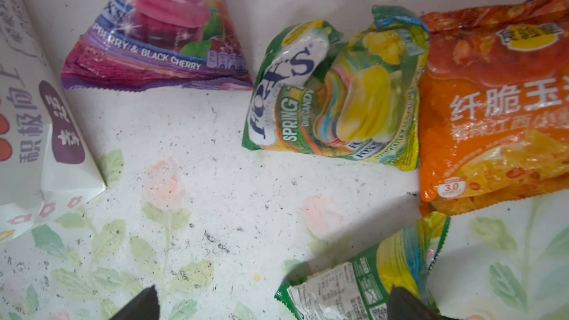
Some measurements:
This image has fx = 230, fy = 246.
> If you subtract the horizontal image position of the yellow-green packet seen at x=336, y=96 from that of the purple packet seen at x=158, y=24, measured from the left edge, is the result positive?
no
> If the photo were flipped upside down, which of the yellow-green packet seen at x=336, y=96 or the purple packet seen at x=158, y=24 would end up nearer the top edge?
the yellow-green packet
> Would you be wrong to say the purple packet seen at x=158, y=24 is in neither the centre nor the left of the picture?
yes
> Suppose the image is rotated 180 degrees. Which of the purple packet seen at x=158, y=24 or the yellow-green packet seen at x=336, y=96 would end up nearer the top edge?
the yellow-green packet
